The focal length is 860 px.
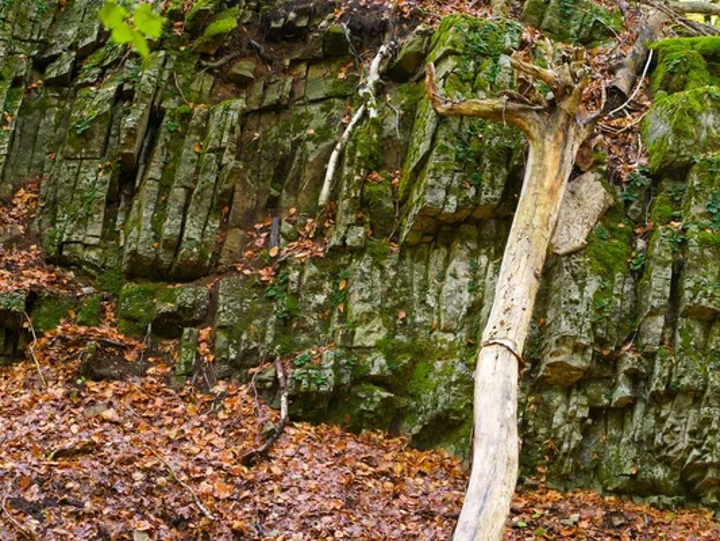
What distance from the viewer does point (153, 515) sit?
766 centimetres

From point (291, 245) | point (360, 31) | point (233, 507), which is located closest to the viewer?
point (233, 507)

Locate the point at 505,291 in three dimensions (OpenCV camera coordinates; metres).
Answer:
(1.48, 0.21, 8.73)

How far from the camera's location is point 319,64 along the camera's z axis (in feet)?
44.1

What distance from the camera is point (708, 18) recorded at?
53.4 feet

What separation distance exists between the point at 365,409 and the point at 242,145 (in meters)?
4.71

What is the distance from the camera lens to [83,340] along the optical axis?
1052cm

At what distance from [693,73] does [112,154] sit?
838 cm

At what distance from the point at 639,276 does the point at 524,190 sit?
5.77ft

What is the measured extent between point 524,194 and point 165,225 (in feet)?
16.1

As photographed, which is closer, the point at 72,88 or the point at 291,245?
the point at 291,245

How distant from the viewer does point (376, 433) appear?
9795 millimetres

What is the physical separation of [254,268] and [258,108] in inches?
113

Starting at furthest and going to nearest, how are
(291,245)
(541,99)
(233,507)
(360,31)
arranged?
(360,31), (291,245), (541,99), (233,507)

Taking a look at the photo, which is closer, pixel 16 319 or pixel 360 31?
pixel 16 319

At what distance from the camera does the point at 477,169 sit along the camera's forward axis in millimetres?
10671

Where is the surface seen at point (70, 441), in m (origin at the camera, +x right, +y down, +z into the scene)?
(-2.83, 1.67, 8.45)

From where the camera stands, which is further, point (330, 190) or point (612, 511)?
point (330, 190)

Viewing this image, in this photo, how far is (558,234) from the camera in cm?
1003

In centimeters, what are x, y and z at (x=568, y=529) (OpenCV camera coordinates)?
(200, 249, 827)

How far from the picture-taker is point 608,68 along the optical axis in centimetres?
1300

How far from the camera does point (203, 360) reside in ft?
34.6

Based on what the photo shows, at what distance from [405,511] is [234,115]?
21.3 feet
